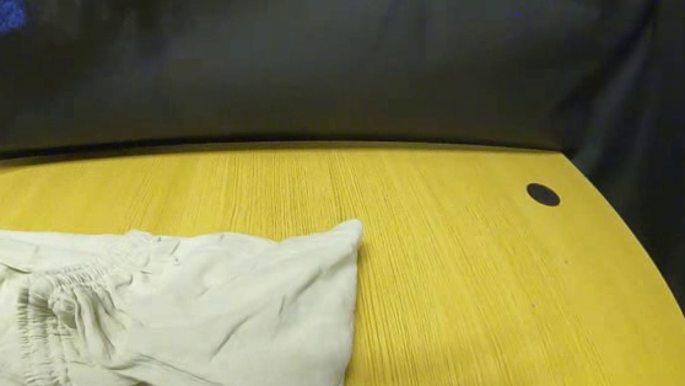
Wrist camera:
In terms of distance to the camera, which is greater: the surface at (71, 5) or the surface at (514, 133)?
The surface at (514, 133)
what depth is the surface at (68, 216) at
Approximately 422 millimetres
delta depth the surface at (344, 58) vs the surface at (535, 294)?
Approximately 140 millimetres
